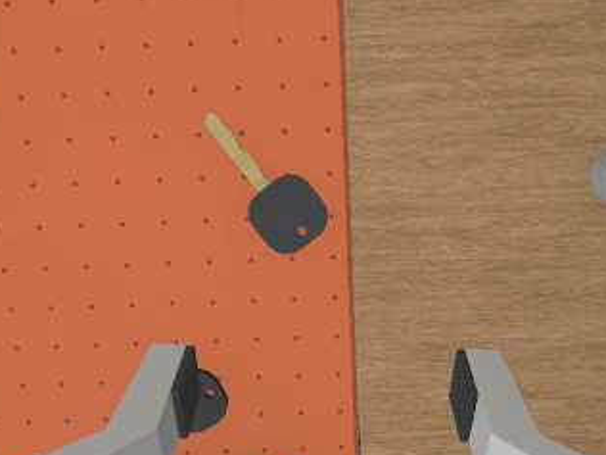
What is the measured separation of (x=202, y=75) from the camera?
208mm

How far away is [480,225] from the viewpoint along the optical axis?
905 millimetres

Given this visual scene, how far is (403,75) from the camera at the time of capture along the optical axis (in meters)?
0.884

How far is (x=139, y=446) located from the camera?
0.120 meters

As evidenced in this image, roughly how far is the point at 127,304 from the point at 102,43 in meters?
0.097

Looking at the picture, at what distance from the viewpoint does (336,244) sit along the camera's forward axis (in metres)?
0.213

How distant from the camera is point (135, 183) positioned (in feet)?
0.705

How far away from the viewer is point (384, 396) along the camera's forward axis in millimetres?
956

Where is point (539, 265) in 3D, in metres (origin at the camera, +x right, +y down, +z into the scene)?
(0.400, 0.065, 0.907)

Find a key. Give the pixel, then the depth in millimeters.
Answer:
(275, 198), 208 millimeters

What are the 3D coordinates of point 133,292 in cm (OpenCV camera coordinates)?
(-6.6, 2.6, 22.1)

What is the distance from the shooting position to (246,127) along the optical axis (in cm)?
20.9
